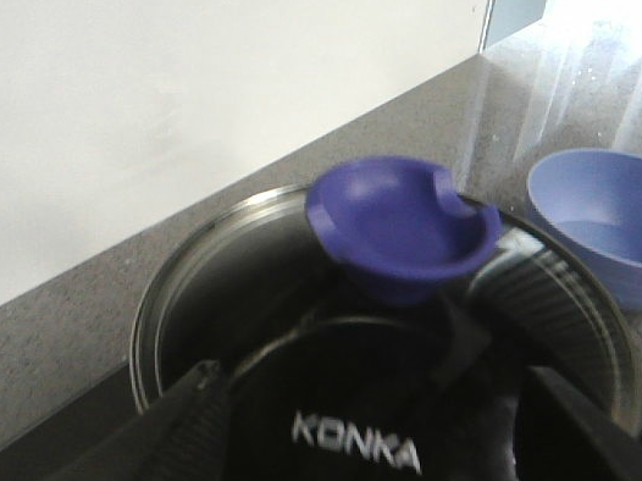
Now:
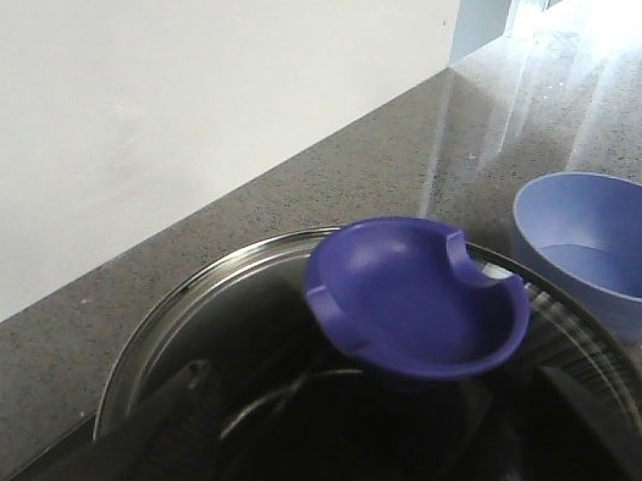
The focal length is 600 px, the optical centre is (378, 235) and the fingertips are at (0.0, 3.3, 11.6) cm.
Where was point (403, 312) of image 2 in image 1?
[393, 235]
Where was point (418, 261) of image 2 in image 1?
[408, 195]
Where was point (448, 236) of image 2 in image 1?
[436, 173]
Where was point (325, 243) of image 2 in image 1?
[326, 176]
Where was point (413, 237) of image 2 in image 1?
[405, 174]
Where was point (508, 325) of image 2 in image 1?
[482, 243]
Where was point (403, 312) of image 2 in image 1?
[393, 235]
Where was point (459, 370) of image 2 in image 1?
[432, 271]
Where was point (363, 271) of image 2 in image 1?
[359, 199]
